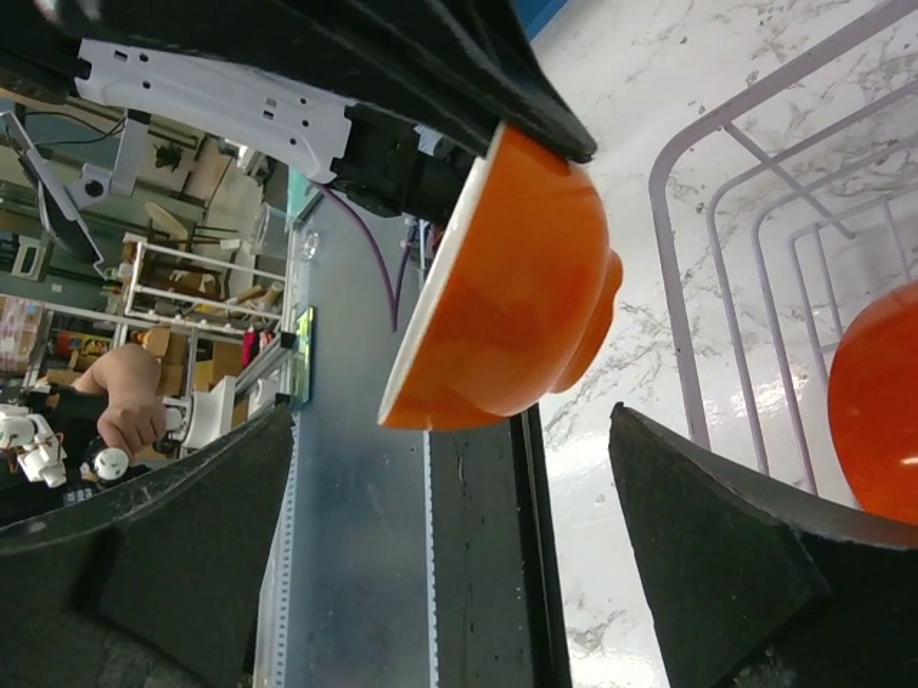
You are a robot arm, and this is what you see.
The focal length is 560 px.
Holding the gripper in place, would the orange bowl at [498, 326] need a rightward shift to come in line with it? nope
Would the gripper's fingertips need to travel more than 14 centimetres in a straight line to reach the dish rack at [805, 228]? yep
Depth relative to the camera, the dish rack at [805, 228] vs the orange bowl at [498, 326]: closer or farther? farther
